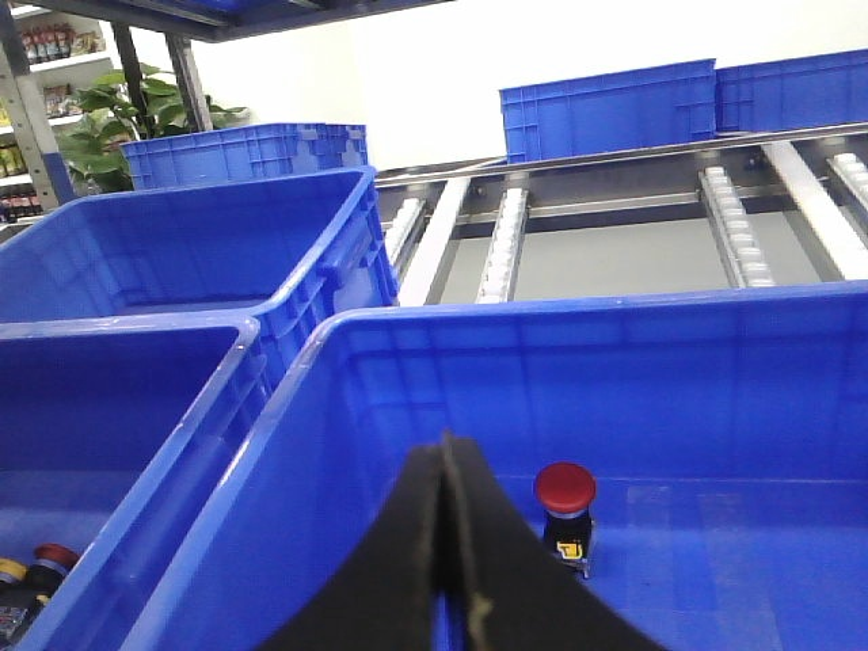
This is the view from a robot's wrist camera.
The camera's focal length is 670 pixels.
When the like blue crate at [285, 251] and the red button at [564, 487] are compared by camera distance, the farther is the like blue crate.
The real-world width of the red button at [564, 487] is close to 3.8 centimetres.
The scene depth at the blue box at [261, 149] is 157.5 centimetres.
